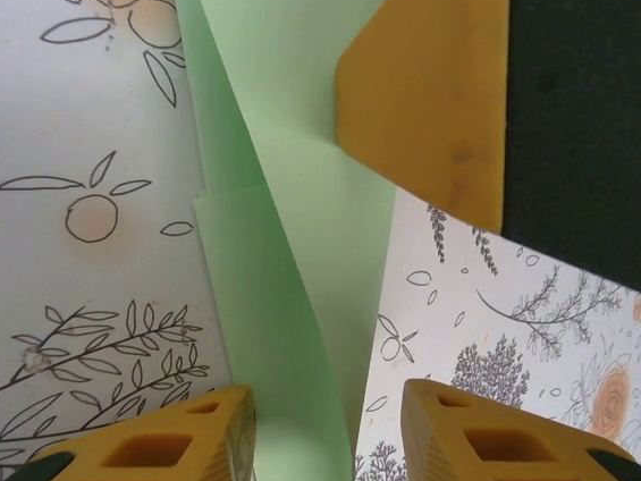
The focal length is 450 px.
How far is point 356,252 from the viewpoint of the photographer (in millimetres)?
90

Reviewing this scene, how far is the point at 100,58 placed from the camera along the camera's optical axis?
74mm

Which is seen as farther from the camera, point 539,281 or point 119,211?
point 539,281

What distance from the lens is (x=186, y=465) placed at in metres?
0.061

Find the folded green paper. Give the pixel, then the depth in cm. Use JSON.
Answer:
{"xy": [289, 305], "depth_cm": 9.2}

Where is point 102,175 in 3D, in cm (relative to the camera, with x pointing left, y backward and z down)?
(3.7, -7.6, -1.1)

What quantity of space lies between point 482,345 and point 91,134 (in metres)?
0.127

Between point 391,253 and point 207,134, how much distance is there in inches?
2.26

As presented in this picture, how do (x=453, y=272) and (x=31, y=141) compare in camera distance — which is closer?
(x=31, y=141)

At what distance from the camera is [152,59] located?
79 millimetres

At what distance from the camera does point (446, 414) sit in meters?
0.074

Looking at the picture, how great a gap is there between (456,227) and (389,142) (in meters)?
0.079

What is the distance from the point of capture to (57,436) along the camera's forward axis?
7.5 cm

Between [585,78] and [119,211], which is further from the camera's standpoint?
[119,211]

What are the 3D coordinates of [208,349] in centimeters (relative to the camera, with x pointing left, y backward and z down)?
(2.3, -9.0, 2.2)

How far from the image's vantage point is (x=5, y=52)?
6.7 centimetres

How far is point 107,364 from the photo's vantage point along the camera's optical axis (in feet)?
0.258

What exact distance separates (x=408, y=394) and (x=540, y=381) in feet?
0.361
